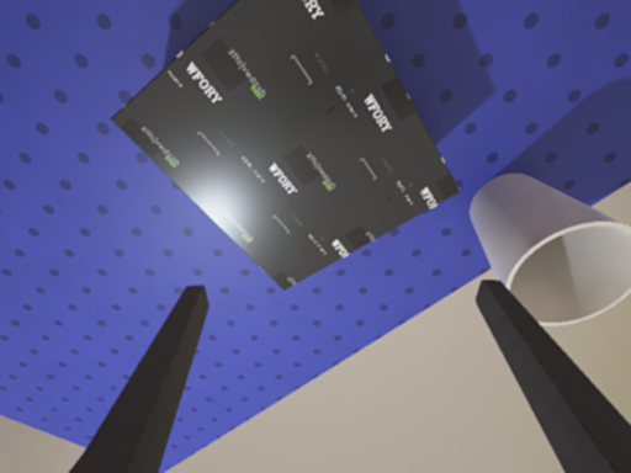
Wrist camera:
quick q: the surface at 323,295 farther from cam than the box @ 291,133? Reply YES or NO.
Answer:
YES
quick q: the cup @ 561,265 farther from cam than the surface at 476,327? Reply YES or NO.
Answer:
NO
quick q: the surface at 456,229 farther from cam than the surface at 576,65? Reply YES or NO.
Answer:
YES
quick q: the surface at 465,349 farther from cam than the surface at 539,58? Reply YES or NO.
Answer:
YES
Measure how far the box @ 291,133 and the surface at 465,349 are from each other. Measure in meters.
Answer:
1.840m
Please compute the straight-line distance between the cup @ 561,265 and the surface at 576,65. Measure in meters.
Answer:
0.149m
